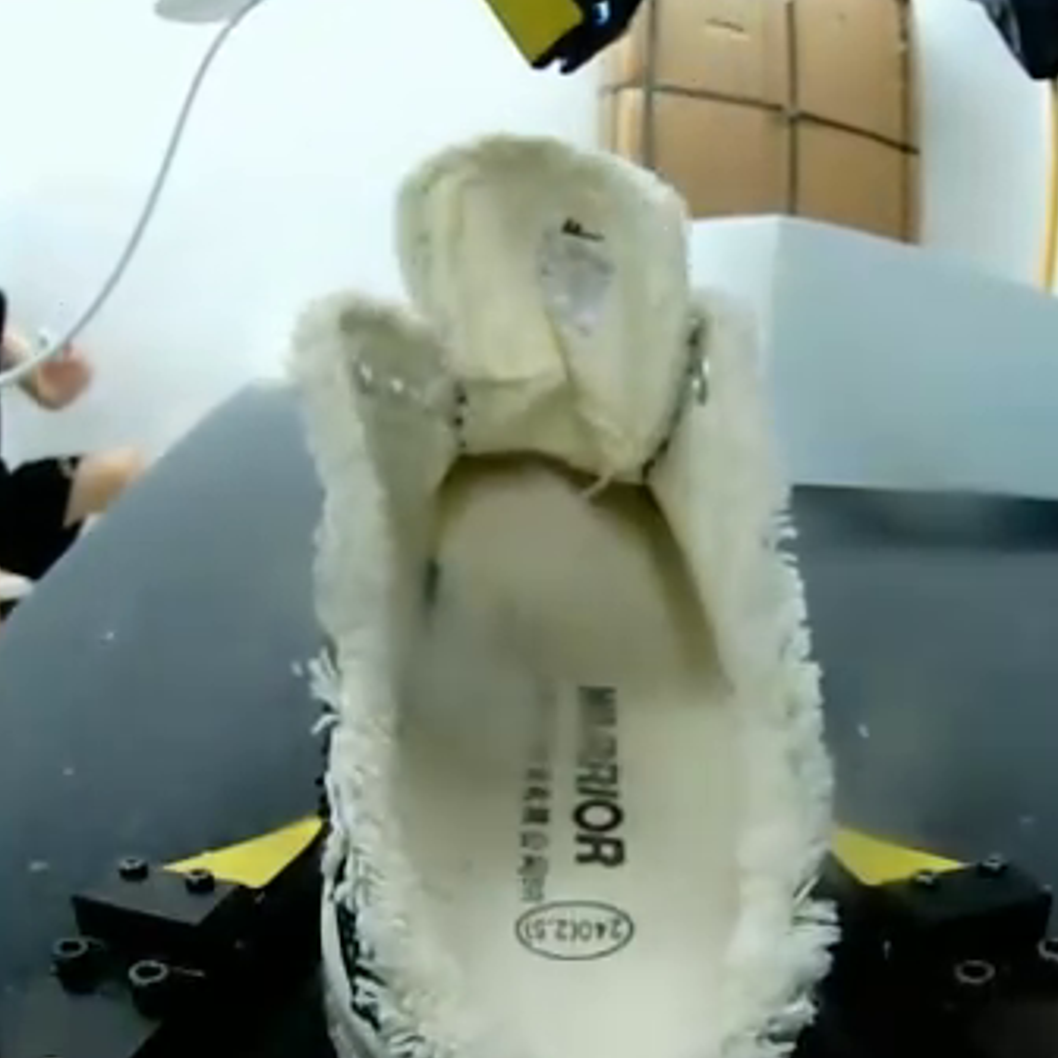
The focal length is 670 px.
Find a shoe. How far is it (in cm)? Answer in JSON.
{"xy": [577, 930], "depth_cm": 9.4}
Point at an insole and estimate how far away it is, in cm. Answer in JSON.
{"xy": [571, 804], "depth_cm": 11.4}
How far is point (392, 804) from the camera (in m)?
0.085
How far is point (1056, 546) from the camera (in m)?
0.300
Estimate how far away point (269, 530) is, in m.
0.269
